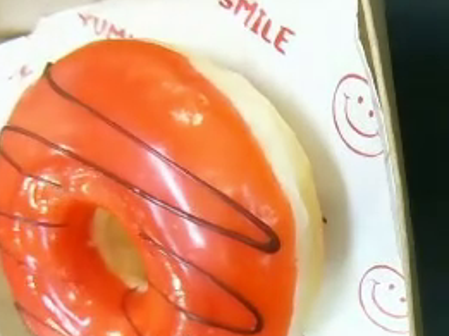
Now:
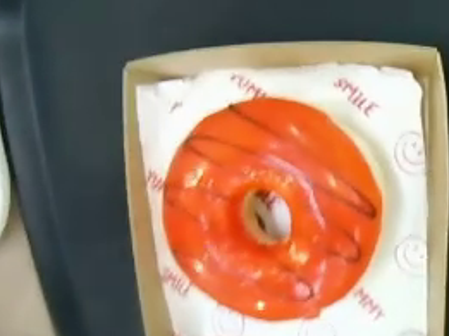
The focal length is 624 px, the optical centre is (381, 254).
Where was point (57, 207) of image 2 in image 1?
hidden
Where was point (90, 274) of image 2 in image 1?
hidden
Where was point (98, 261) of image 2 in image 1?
hidden
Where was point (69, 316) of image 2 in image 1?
hidden
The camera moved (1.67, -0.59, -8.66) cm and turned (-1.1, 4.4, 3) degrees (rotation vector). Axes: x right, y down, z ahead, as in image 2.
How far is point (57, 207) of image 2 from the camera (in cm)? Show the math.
In image 1: hidden, so can't triangulate
Depth: about 30.2 cm
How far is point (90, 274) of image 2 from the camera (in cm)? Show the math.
In image 1: hidden, so can't triangulate
Depth: about 30.8 cm
